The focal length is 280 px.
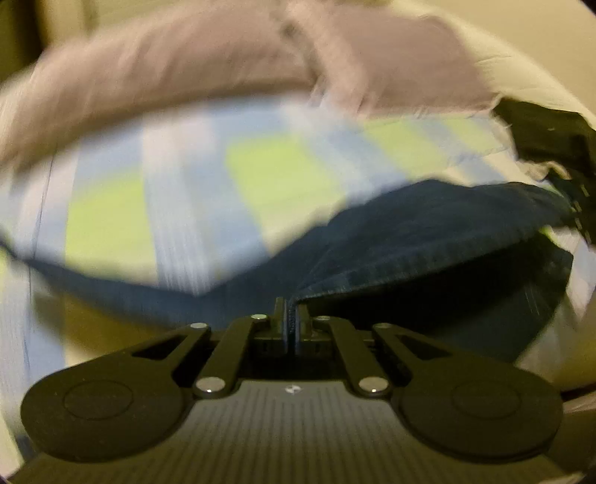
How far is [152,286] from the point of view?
0.958 feet

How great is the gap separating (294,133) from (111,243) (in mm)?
363

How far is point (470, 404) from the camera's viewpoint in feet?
0.150

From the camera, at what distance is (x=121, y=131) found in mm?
456

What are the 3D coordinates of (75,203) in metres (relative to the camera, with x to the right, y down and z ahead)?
(-0.355, -0.059, 0.351)

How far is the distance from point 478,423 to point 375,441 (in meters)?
0.023

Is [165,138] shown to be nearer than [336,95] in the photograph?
Yes

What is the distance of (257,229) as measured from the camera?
0.357 metres

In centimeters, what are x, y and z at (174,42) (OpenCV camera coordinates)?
(-24.4, -40.8, 43.2)

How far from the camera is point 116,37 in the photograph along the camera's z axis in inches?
15.77

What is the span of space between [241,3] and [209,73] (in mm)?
284

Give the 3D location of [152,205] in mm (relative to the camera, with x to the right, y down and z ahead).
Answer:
(-202, -49, 363)

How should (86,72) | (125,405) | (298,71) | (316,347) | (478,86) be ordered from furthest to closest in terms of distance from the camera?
(478,86) → (298,71) → (86,72) → (316,347) → (125,405)

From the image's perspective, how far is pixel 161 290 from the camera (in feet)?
0.953

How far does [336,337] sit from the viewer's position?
0.087 metres

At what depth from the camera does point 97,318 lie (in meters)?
0.256

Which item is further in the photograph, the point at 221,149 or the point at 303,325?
the point at 221,149

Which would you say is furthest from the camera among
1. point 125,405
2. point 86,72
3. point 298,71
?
point 298,71

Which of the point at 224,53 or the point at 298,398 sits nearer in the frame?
the point at 298,398

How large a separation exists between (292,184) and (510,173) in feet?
1.788

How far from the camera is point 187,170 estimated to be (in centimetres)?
41.0

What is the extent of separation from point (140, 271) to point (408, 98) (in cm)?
68.7

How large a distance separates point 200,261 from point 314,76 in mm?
502
